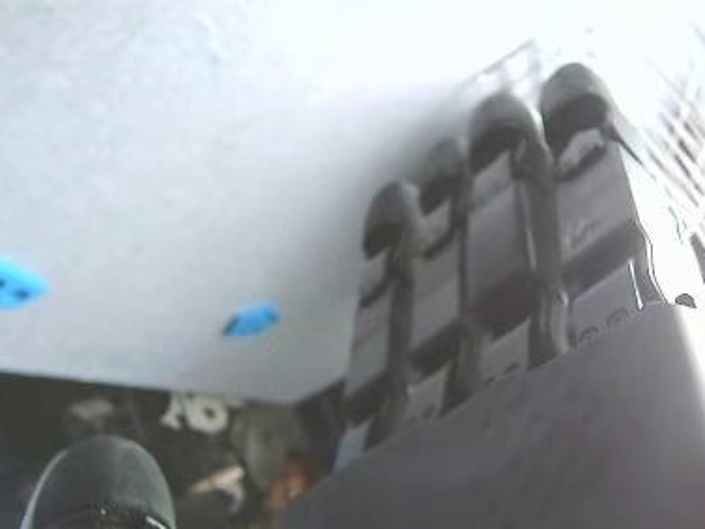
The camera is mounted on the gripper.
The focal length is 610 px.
farther item, pixel (4,131) vs pixel (374,154):
pixel (374,154)
far object pixel (215,309) vs pixel (131,242):
pixel (215,309)
pixel (240,58) distance from viewpoint:
315 millimeters
viewer distance to pixel (288,103):
359 millimeters
pixel (225,124) camera distance:
351 millimeters
est. distance pixel (374,154) to pixel (4,131):
235 millimeters
pixel (215,309) to pixel (225,124) straight line:
244 millimeters
